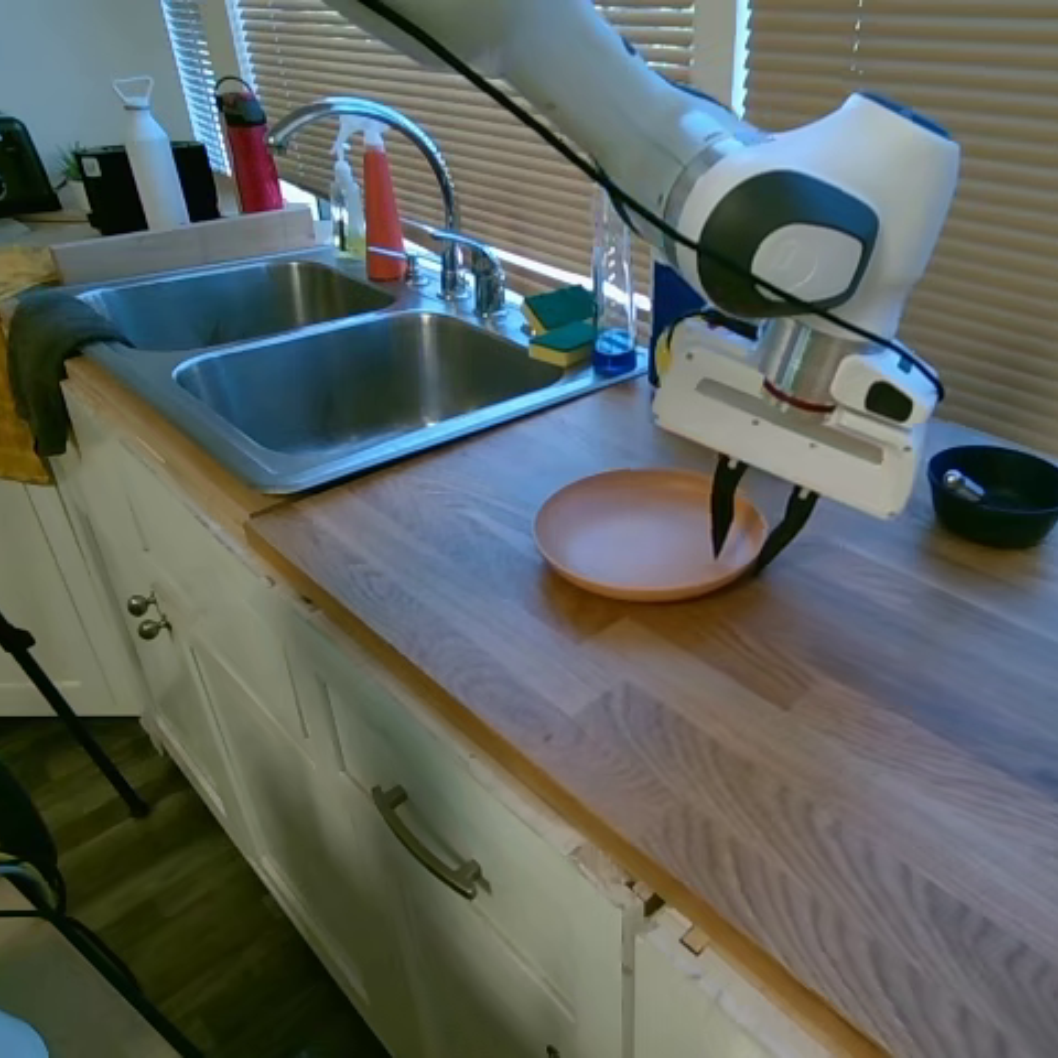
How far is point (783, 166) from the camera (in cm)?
45.7
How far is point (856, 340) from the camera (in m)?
0.546
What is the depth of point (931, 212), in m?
0.501
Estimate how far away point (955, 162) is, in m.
0.492
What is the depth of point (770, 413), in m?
0.615
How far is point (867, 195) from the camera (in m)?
0.482
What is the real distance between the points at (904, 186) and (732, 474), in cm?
24.0
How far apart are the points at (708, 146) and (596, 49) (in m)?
0.081
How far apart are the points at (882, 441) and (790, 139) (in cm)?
20.8
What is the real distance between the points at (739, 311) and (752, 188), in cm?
6.7
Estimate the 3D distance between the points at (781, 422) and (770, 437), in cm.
1.4
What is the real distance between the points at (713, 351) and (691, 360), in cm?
1.8
